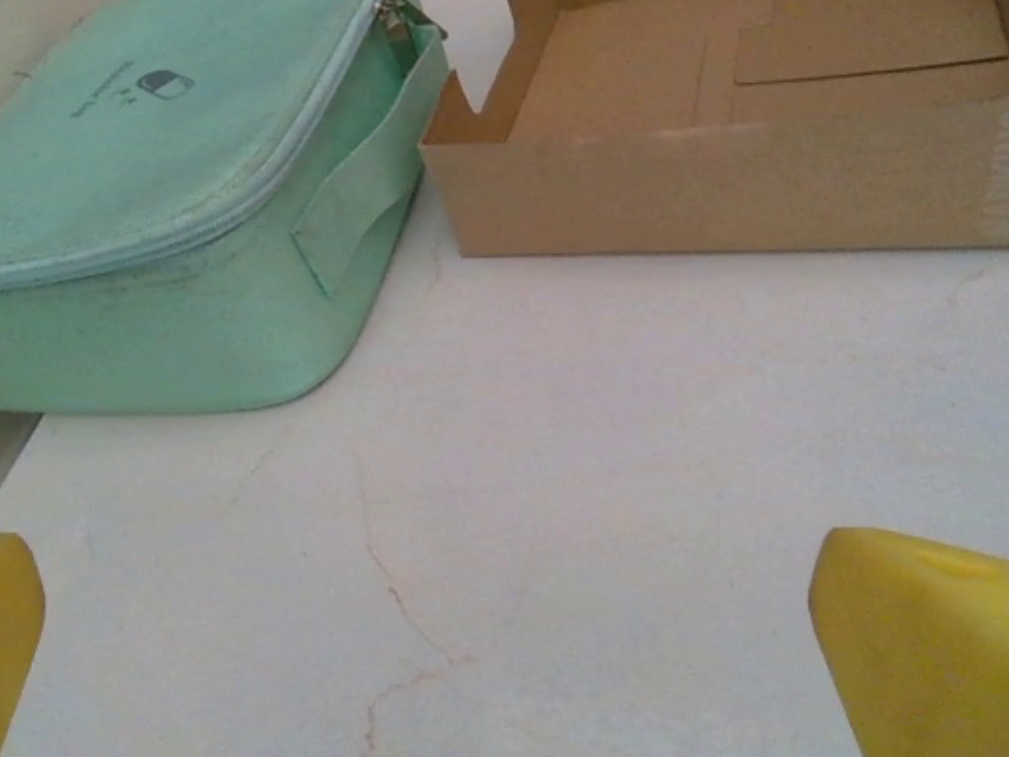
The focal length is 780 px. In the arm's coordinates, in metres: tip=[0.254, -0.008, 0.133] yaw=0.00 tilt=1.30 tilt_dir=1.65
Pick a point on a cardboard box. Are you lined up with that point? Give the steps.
Cardboard box: at (773, 58)
Where the gripper would land if lowered vertically: below the picture
Error right in the picture ~ 0.134 m
Error up in the picture ~ 0.281 m
Picture right, in the arm's axes = (cos(yaw), sin(yaw)) = (cos(0.00), sin(0.00)) = (1.000, 0.000)
Picture up, in the arm's axes = (-sin(yaw), cos(yaw)) = (0.000, 1.000)
Move = error right * picture right + error up * picture up = 0.134 * (1.000, 0.000) + 0.281 * (0.000, 1.000) = (0.134, 0.281) m
Target = tip + move = (0.254, -0.008) + (0.134, 0.281) = (0.388, 0.273) m
Distance to move = sqrt(0.134**2 + 0.281**2) = 0.311 m
Lined up (within 0.02 m)? 0.311 >= 0.02, so no
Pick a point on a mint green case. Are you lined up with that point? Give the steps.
Mint green case: at (162, 234)
Where the gripper would land if lowered vertically: below the picture
Error right in the picture ~ -0.100 m
Error up in the picture ~ 0.153 m
Picture right, in the arm's axes = (cos(yaw), sin(yaw)) = (cos(0.00), sin(0.00)) = (1.000, 0.000)
Picture up, in the arm's axes = (-sin(yaw), cos(yaw)) = (0.000, 1.000)
Move = error right * picture right + error up * picture up = -0.100 * (1.000, 0.000) + 0.153 * (0.000, 1.000) = (-0.100, 0.153) m
Target = tip + move = (0.254, -0.008) + (-0.100, 0.153) = (0.154, 0.145) m
Distance to move = sqrt((-0.100)**2 + 0.153**2) = 0.183 m
Lined up (within 0.02 m)? 0.183 >= 0.02, so no
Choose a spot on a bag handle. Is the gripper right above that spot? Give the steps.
Bag handle: at (376, 175)
Where the gripper would land if lowered vertically: below the picture
Error right in the picture ~ -0.042 m
Error up in the picture ~ 0.215 m
Picture right, in the arm's axes = (cos(yaw), sin(yaw)) = (cos(0.00), sin(0.00)) = (1.000, 0.000)
Picture up, in the arm's axes = (-sin(yaw), cos(yaw)) = (0.000, 1.000)
Move = error right * picture right + error up * picture up = -0.042 * (1.000, 0.000) + 0.215 * (0.000, 1.000) = (-0.042, 0.215) m
Target = tip + move = (0.254, -0.008) + (-0.042, 0.215) = (0.212, 0.207) m
Distance to move = sqrt((-0.042)**2 + 0.215**2) = 0.219 m
Lined up (within 0.02 m)? 0.219 >= 0.02, so no
